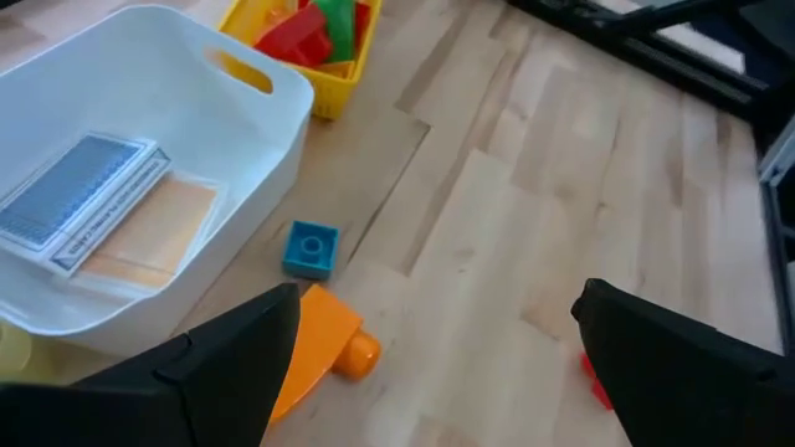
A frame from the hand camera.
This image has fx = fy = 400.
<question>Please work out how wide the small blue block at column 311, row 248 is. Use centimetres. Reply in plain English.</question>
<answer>The real width of the small blue block at column 311, row 248 is roughly 3 centimetres.</answer>
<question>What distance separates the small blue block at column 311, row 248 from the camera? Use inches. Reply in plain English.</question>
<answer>The depth of the small blue block at column 311, row 248 is 11 inches.</answer>
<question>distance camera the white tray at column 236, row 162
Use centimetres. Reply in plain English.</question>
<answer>The z-distance from the camera to the white tray at column 236, row 162 is 31 centimetres.</answer>
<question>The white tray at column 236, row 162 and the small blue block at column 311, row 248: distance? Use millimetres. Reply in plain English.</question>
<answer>The actual distance between the white tray at column 236, row 162 and the small blue block at column 311, row 248 is close to 97 millimetres.</answer>
